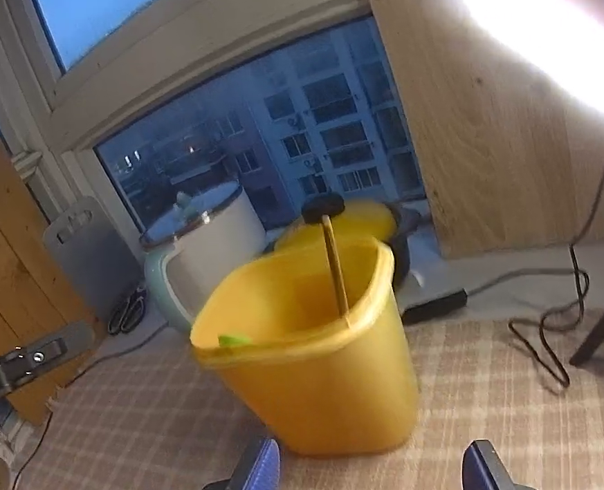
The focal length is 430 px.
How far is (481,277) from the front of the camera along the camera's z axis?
0.45m

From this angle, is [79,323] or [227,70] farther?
[227,70]

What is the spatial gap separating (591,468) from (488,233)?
0.31 meters

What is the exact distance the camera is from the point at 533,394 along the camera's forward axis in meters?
0.29

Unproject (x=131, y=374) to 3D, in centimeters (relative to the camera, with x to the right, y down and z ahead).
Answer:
(-26.0, 18.0, 58.2)

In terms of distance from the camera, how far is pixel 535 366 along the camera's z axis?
311 millimetres

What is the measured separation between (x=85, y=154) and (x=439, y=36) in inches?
26.53

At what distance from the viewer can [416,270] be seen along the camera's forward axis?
20.27 inches

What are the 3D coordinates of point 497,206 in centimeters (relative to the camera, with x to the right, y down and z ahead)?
(22.3, -5.1, 45.7)

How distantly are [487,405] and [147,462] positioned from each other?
360mm

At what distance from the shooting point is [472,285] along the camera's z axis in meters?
0.45

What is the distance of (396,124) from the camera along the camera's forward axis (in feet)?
1.90

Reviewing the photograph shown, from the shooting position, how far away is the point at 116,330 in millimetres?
741

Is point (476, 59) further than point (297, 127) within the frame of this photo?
No

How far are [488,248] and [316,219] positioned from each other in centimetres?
20.9

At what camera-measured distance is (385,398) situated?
10.86 inches

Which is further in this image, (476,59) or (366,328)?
(476,59)

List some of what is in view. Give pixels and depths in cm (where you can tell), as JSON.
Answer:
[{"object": "chopstick", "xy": [333, 268]}, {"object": "yellow bin", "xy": [322, 365], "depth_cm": 24.9}]
